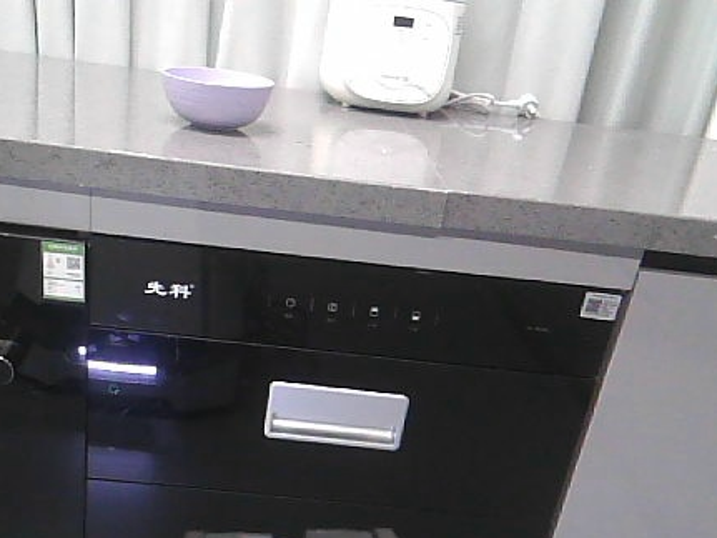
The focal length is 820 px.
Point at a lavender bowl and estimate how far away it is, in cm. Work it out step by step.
Pixel: (215, 99)
Endpoints: (164, 92), (265, 105)
Span in the image = sqrt((265 - 164)^2 + (105 - 92)^2) = 102 px
Real span ≈ 11.7 cm
Distance = focal length * real span / span in the image = 820 * 11.7 / 102 = 94.1 cm
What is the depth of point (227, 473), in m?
1.011
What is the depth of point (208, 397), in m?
0.963
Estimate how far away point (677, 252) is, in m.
0.896
